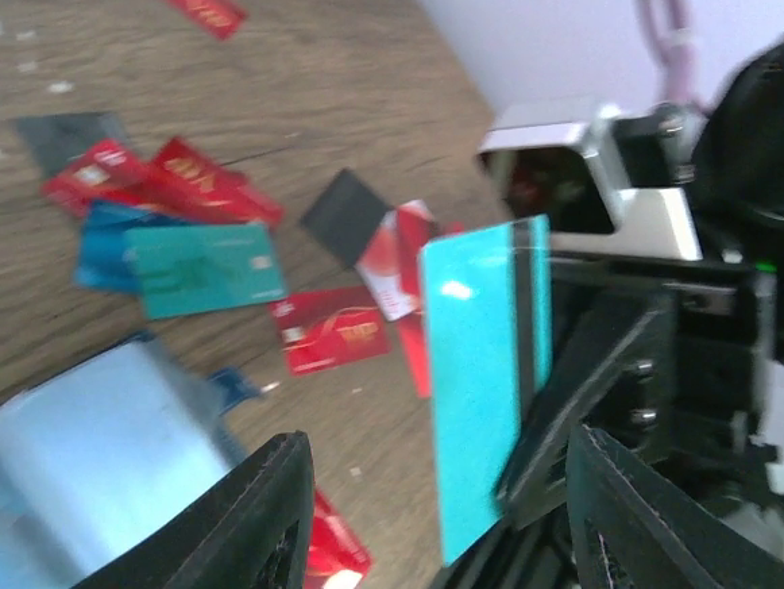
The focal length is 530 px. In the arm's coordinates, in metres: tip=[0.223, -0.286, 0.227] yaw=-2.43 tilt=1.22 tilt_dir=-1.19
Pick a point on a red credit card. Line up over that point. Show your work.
Red credit card: pixel (331, 328)
Spot straight below the gripper: (108, 586)
Offset right in the image ≈ 0.086 m
Offset up in the image ≈ 0.158 m
Image right, in the arm's axes = (cos(yaw), sin(yaw)) = (cos(-2.43), sin(-2.43)) = (-0.757, -0.653)
Image up, in the arm's axes = (-sin(yaw), cos(yaw)) = (0.653, -0.757)
Move = offset right * image right + offset up * image up = 0.086 * (-0.757, -0.653) + 0.158 * (0.653, -0.757) = (0.038, -0.176) m
Target = tip + move = (0.223, -0.286) + (0.038, -0.176) = (0.261, -0.462) m
Distance to move = sqrt(0.038^2 + (-0.176)^2) = 0.180 m
Lined up before the move (within 0.02 m)? 0.180 >= 0.02, so no
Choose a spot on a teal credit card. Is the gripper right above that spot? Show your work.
Teal credit card: pixel (193, 270)
Spot straight below the gripper: (108, 586)
Offset right in the image ≈ -0.010 m (measured parallel to the ground, though from here the point appears right of the landing spot)
Offset up in the image ≈ 0.159 m
Image right, in the arm's axes = (cos(yaw), sin(yaw)) = (cos(-2.43), sin(-2.43)) = (-0.757, -0.653)
Image up, in the arm's axes = (-sin(yaw), cos(yaw)) = (0.653, -0.757)
Move = offset right * image right + offset up * image up = -0.010 * (-0.757, -0.653) + 0.159 * (0.653, -0.757) = (0.111, -0.114) m
Target = tip + move = (0.223, -0.286) + (0.111, -0.114) = (0.334, -0.400) m
Distance to move = sqrt(0.111^2 + (-0.114)^2) = 0.159 m
Lined up (within 0.02 m)? 0.159 >= 0.02, so no
